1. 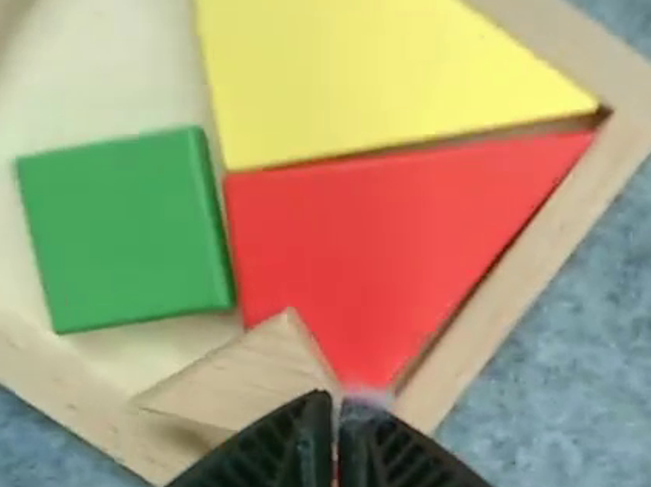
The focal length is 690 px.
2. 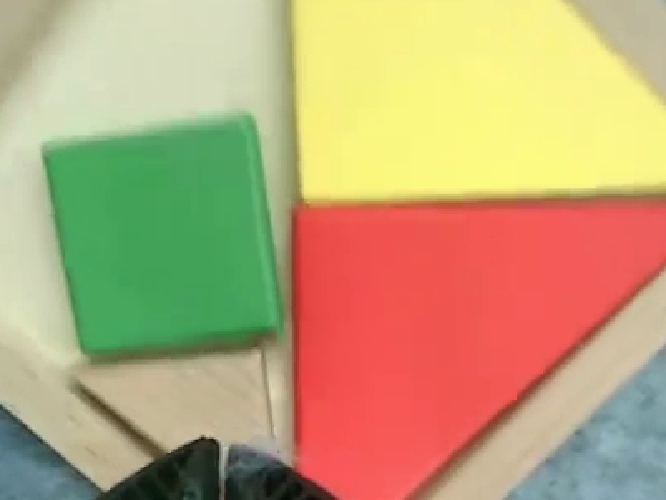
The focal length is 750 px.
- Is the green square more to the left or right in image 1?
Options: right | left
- left
